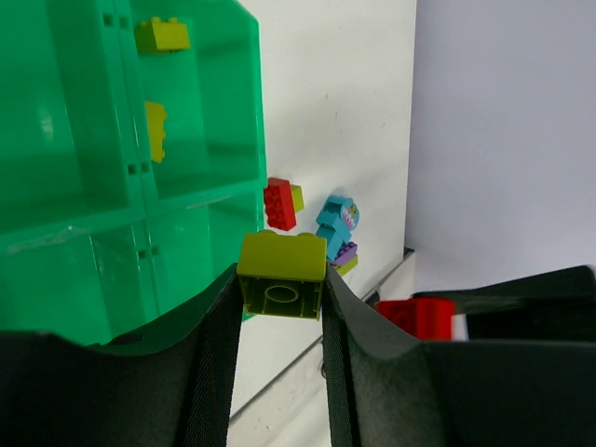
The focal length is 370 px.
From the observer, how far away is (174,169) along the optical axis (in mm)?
349

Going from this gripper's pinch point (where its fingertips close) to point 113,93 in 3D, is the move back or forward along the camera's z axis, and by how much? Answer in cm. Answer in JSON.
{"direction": "forward", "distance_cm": 7.4}

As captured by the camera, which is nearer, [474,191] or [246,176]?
[246,176]

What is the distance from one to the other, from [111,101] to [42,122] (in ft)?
0.256

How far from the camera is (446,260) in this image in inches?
33.81

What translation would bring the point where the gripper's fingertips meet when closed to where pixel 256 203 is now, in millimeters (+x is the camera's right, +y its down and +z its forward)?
(-32, -39, 195)

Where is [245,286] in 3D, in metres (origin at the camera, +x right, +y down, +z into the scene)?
(-0.020, 0.023, 0.141)

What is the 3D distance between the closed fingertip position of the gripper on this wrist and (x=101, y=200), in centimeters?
18.1

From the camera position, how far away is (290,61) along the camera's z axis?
0.446m

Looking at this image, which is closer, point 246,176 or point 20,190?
point 20,190

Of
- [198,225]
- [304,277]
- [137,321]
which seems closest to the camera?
[304,277]

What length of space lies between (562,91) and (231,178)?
1.955 feet

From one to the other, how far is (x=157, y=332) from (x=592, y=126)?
75.1cm

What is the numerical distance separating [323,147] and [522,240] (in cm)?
48.3

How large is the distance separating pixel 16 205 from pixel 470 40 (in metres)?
0.724

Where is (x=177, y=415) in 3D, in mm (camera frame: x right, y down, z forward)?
(-22, 35, 66)

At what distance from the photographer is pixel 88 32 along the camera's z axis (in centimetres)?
22.0

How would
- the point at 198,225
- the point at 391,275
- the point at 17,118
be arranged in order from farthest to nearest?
the point at 391,275
the point at 198,225
the point at 17,118

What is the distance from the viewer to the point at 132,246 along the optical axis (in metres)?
0.259

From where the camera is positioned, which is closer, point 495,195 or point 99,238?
point 99,238

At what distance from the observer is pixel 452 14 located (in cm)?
65.5

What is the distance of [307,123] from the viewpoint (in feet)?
1.633

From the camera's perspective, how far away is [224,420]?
0.108 metres

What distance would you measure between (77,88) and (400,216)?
68.2 cm

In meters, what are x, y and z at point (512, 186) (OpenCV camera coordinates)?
(0.420, -0.076, 0.704)

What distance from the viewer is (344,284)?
12.0 centimetres

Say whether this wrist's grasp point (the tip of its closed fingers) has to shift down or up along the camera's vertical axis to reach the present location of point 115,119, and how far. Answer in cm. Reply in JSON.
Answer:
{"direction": "up", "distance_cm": 8.4}
